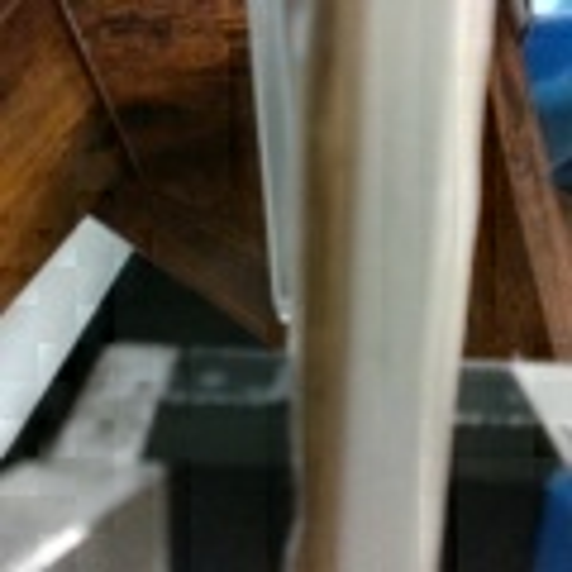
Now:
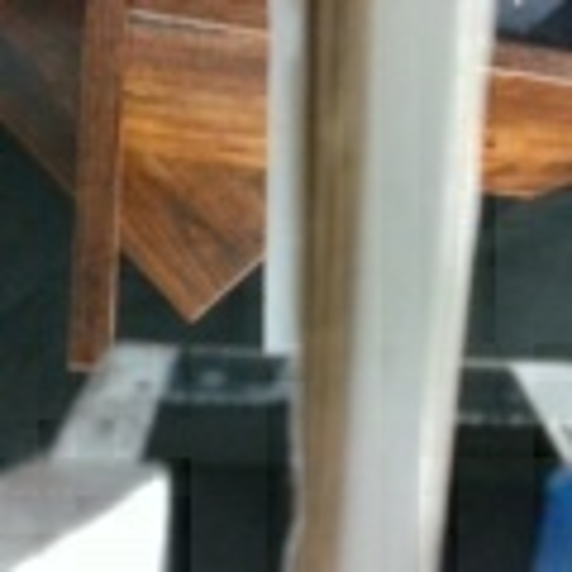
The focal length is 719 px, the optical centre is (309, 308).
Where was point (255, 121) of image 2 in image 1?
out of view
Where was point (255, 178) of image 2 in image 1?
out of view
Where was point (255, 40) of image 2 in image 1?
out of view
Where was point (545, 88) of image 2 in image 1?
out of view
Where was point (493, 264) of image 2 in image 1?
out of view
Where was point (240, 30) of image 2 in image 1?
out of view
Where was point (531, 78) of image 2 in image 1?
out of view
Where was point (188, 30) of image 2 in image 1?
out of view
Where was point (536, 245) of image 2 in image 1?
out of view
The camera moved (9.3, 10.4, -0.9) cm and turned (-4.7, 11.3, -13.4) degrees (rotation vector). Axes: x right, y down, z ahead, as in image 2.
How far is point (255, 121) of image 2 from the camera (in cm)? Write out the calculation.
Match in image 1: out of view, so can't triangulate
Depth ≈ 32.1 cm
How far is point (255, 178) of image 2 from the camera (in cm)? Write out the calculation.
Match in image 1: out of view, so can't triangulate
Depth ≈ 39.5 cm
